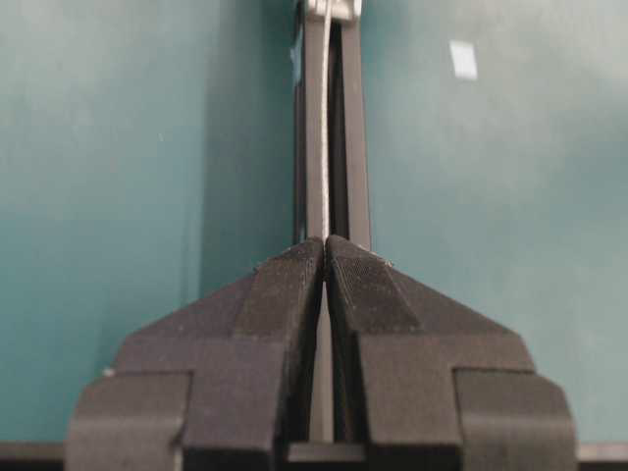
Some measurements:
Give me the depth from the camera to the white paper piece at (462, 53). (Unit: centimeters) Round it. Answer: 28
